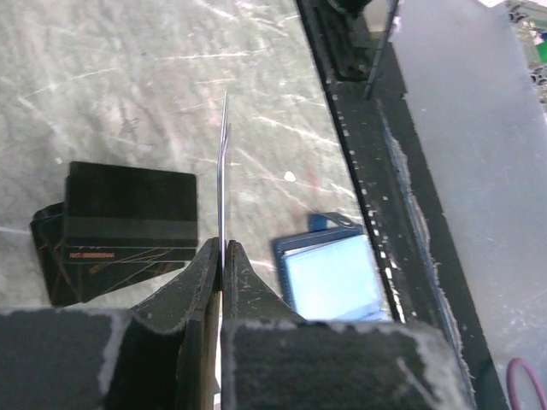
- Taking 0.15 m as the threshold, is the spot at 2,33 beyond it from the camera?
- yes
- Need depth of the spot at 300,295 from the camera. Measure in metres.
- 0.296 m
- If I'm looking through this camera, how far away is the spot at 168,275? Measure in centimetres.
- 24.6 cm
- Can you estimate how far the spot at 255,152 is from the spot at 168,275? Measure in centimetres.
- 12.6 cm
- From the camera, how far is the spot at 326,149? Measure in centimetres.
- 35.9 cm
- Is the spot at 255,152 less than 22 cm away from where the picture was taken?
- no
